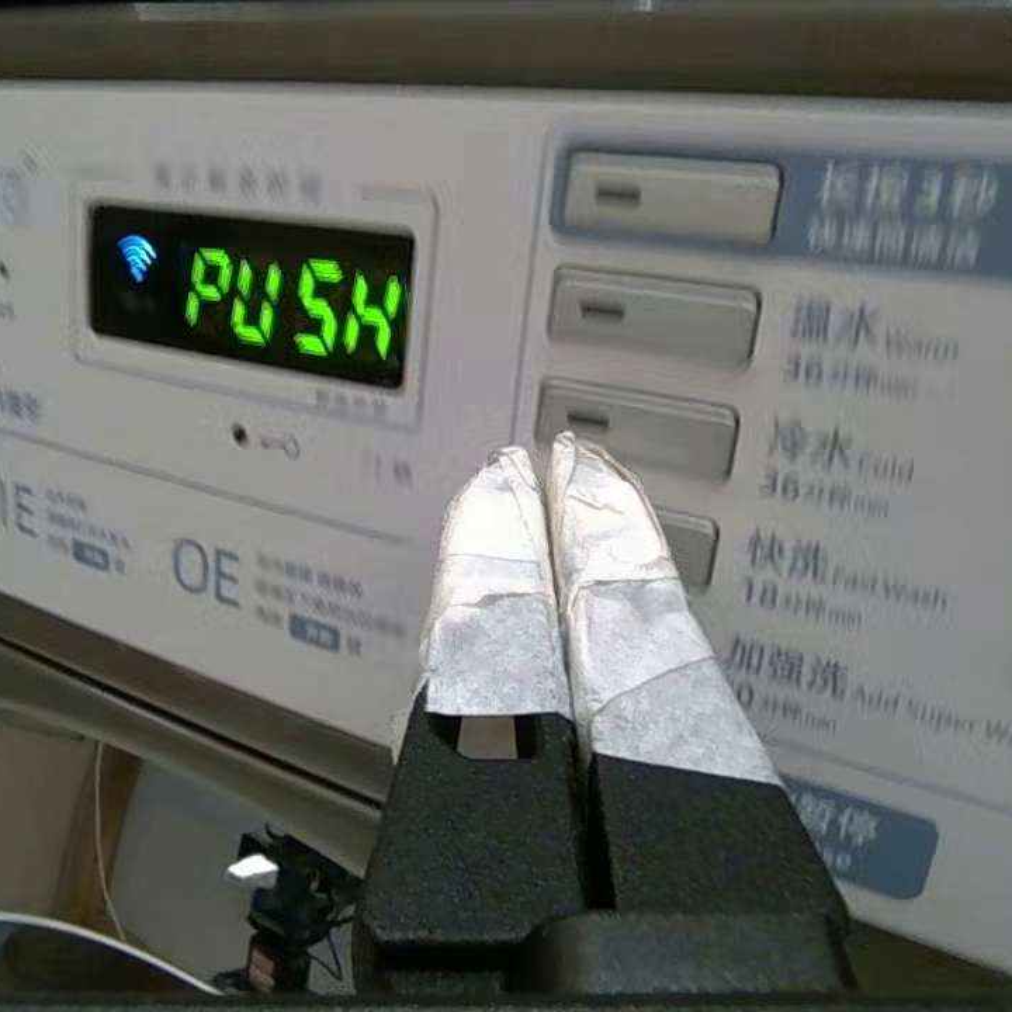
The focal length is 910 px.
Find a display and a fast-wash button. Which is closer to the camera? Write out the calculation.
Display: pixel (273, 293), depth: about 17.5 cm
Fast-wash button: pixel (636, 194), depth: about 14.5 cm
Comparison: 14.5 < 17.5
Closer: fast-wash button
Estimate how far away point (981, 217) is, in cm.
12.5
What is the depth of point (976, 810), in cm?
14.0
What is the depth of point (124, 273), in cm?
18.7
